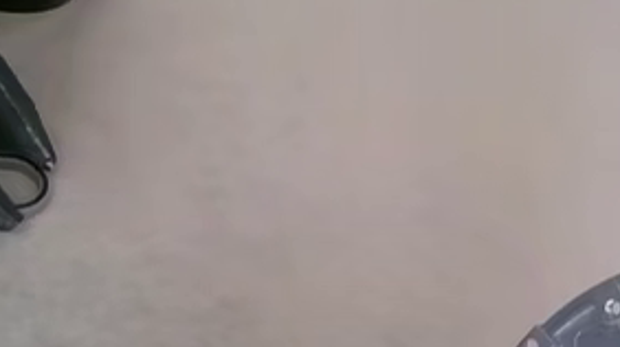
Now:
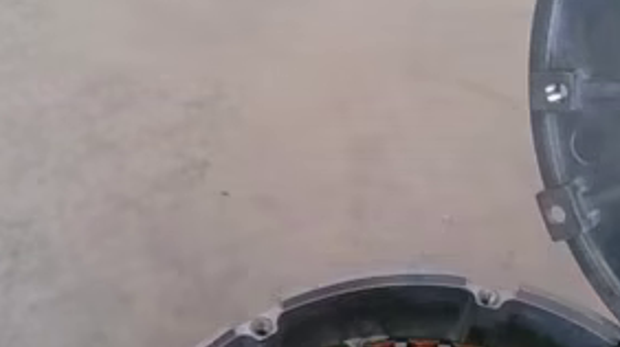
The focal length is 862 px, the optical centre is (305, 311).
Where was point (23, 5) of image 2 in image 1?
[116, 172]
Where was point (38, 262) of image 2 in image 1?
out of view
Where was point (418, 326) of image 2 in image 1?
out of view
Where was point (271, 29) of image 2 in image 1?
[297, 265]
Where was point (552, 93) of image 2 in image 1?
out of view
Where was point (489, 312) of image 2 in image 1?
out of view
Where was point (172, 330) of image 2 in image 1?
out of view
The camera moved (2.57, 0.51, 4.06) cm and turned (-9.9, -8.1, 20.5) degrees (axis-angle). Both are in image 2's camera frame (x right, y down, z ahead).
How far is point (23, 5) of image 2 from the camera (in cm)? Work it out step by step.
Same point in image 1: (116, 172)
Lens distortion: small
Corrected for the turn = (116, 172) rotated by (9.9, 8.1, -20.5) degrees = (170, 78)
Shift in x = 170 - 23 = 147 px
Pixels from centre = 170 - 305 = -135 px
Depth = (focal length * move right - pixels from centre * move ahead) / shift = (862 * 2.57 - (-135) * 4.06) / 147 = (2215.34 - (-548.1)) / 147 = 2763.44 / 147 = 18.8 cm
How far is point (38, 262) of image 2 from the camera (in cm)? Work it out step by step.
Same point in image 1: out of view, so can't triangulate
Estimated depth ~ 15.4 cm
